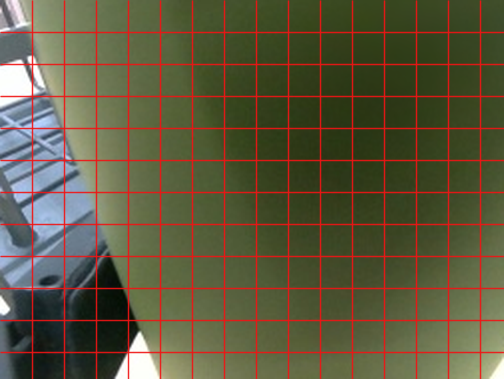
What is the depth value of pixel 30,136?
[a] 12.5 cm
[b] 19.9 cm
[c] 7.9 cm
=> b
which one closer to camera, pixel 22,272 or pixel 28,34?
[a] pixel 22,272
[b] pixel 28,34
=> b
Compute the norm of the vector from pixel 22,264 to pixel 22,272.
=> 0.4 cm
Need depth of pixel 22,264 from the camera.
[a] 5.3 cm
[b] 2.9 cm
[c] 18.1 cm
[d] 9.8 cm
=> c
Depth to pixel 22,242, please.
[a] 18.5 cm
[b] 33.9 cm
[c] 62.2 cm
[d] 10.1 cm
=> a
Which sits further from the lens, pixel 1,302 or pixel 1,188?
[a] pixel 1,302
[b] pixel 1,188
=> a
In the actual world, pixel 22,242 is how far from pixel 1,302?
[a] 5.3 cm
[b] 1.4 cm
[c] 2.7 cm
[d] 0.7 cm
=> c
